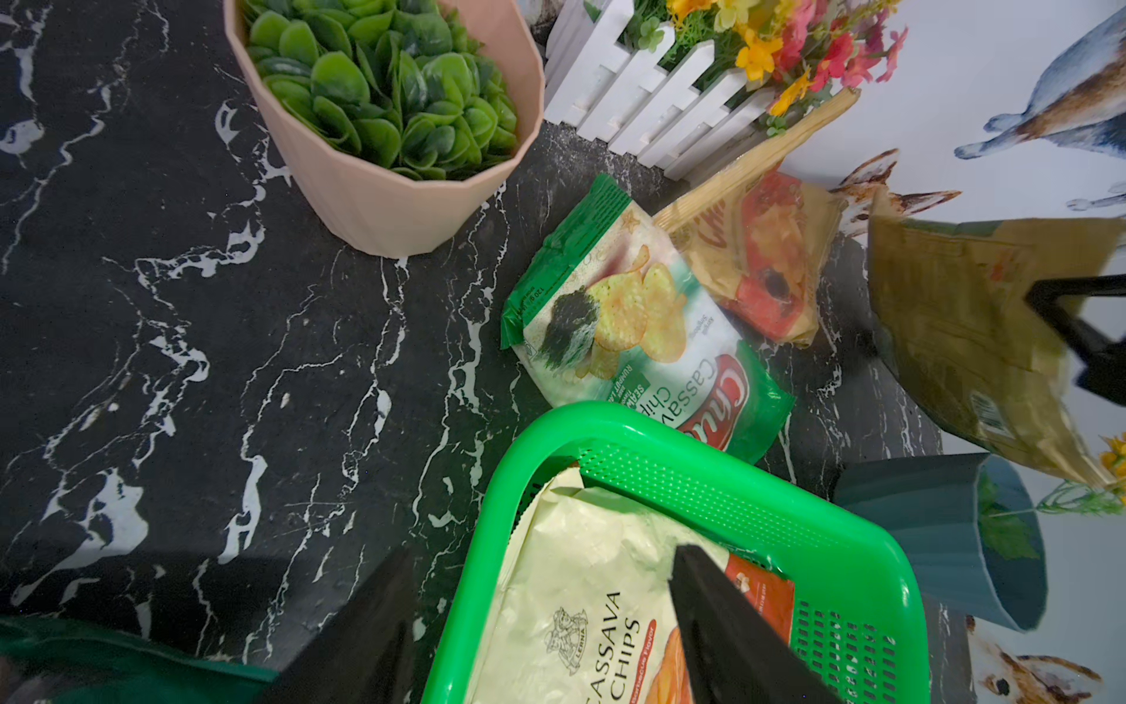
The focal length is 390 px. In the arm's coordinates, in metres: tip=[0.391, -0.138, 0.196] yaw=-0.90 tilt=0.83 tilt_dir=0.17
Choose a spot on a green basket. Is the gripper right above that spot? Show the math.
Green basket: at (858, 636)
Spot straight below the gripper: (420, 490)
Error right in the picture ~ 0.345 m
Error up in the picture ~ -0.119 m
Picture right, in the arm's axes = (cos(yaw), sin(yaw)) = (cos(-0.90), sin(-0.90)) = (0.622, -0.783)
Picture up, in the arm's axes = (-sin(yaw), cos(yaw)) = (0.783, 0.622)
Move = error right * picture right + error up * picture up = 0.345 * (0.622, -0.783) + (-0.119) * (0.783, 0.622) = (0.121, -0.344) m
New position = tip + move = (0.391, -0.138) + (0.121, -0.344) = (0.512, -0.482) m
Length of the move = sqrt(0.121**2 + (-0.344)**2) = 0.365 m
Lined up (within 0.02 m)? 0.365 >= 0.02, so no
